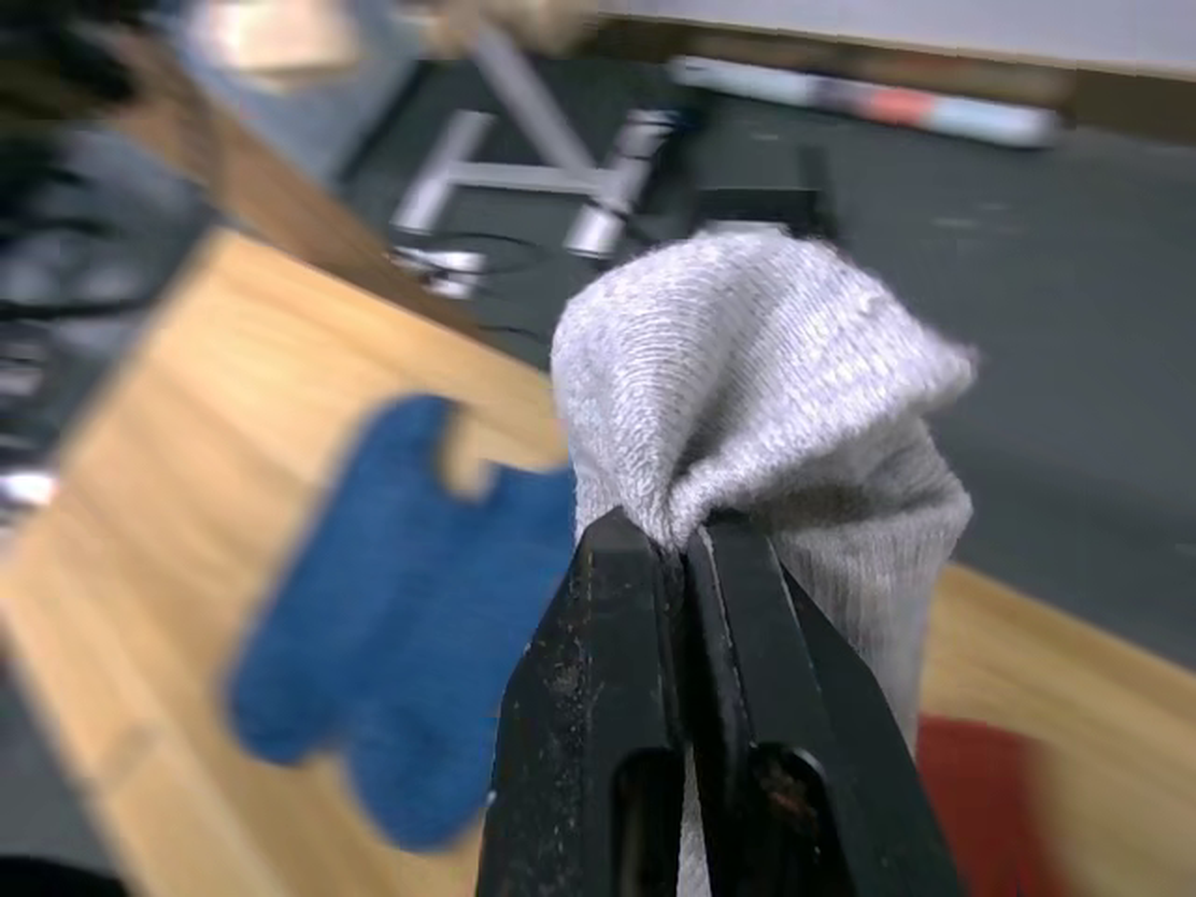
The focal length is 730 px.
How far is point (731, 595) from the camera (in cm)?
7.2
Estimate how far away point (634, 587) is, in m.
0.072
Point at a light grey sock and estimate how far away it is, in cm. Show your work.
Location: (740, 372)
Edge pixels: (571, 303), (951, 550)
Apparent size = sqrt((951 - 571)^2 + (550 - 303)^2) = 453 px
True size: about 6.5 cm
Depth = focal length * true size / apparent size = 730 * 6.5 / 453 = 10.5 cm
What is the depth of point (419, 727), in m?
0.289
